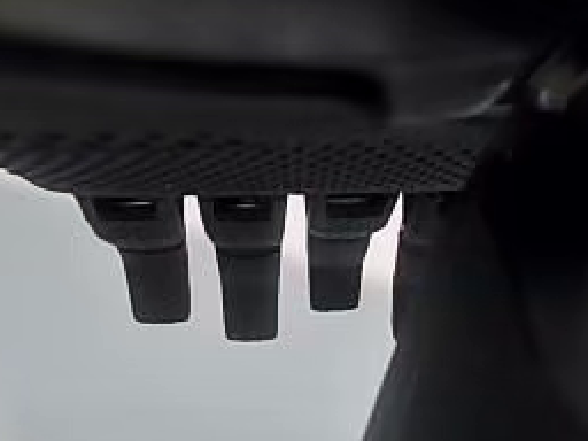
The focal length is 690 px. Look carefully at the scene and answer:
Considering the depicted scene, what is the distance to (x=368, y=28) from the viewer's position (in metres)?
0.053

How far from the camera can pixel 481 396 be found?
5.9cm

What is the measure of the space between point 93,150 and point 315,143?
0.025m

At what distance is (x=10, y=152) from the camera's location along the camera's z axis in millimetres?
78

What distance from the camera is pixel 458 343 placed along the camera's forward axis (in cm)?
6.1

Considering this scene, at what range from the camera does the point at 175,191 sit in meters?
0.092

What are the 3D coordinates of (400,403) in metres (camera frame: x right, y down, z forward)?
(0.011, 0.018, 0.068)

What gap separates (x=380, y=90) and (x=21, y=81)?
0.029m

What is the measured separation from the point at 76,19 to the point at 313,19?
0.017 m

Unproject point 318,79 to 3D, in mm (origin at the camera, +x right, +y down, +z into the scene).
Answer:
(2, -11, 57)

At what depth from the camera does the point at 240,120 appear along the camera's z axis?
6.2 cm

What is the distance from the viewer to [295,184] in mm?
87

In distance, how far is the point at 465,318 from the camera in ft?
0.197

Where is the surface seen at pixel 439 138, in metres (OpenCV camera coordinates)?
(0.015, -0.008, 0.070)

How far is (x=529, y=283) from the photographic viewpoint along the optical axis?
5.6cm
